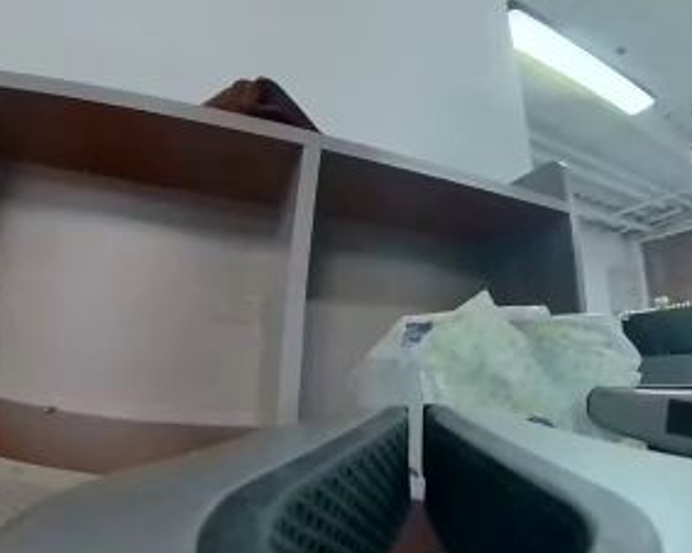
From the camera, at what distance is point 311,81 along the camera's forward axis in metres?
0.417

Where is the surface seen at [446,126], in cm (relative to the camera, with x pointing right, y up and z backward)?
(13.6, 21.0, -47.2)

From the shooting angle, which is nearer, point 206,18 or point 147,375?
point 147,375

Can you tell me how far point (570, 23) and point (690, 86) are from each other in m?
1.475

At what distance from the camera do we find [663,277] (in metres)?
4.930

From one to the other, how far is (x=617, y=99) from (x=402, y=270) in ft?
8.132

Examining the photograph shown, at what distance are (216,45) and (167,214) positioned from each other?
218mm

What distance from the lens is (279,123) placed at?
0.819 feet

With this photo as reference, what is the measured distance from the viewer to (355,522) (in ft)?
0.282

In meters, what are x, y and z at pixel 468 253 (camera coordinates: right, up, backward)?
(0.146, 0.027, -0.426)

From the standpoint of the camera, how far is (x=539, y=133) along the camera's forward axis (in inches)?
123.13

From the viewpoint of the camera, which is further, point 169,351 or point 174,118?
point 169,351

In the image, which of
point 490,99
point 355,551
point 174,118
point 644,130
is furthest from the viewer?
point 644,130

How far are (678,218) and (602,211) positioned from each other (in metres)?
1.630

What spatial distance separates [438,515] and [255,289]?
0.279 m

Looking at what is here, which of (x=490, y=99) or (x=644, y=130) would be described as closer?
(x=490, y=99)

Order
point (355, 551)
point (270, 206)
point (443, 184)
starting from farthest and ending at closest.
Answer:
point (270, 206) > point (443, 184) > point (355, 551)

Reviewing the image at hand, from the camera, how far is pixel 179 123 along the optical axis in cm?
22.6

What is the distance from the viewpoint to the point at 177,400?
315mm

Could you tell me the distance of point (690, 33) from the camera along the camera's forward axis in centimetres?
151.8

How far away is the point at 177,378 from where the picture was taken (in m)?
0.318

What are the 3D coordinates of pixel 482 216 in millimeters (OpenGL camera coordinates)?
(138, 60, -352)

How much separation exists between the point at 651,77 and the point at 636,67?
21.4 cm
